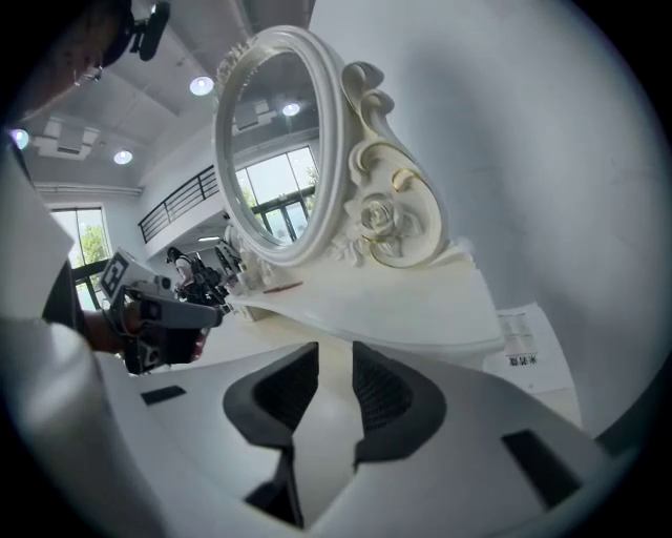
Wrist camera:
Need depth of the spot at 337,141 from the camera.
193 millimeters

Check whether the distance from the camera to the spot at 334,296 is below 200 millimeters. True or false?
False

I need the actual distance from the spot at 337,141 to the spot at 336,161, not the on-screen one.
29 millimeters

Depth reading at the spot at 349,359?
230 millimeters

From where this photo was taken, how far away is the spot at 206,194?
3321 millimeters

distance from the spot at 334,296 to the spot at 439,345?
185 millimeters

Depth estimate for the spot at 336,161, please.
209 millimeters

